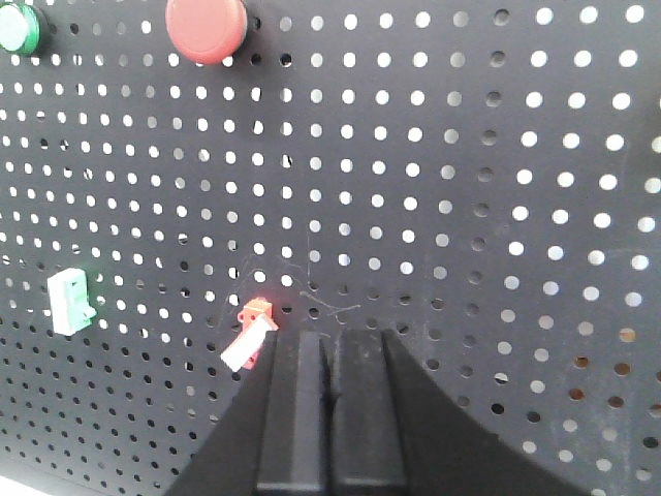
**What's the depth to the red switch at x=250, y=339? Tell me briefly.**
Somewhere near 10.6 inches.

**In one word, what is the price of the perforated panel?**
Unknown

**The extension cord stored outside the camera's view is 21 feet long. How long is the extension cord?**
21 feet

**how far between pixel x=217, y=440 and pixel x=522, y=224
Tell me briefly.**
It's about 7.2 inches.

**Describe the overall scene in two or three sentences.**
A dark panel covered in a regular grid of round holes fills most of the view, with a round red piece and a round green piece near its top edge. Lower down, a small pale green piece and a small red piece with a pinkish-white bar are mounted on it. Dark gripper fingers reach up from the bottom of the photo.

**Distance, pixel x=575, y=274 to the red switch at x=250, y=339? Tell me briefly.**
Close to 6.3 inches.

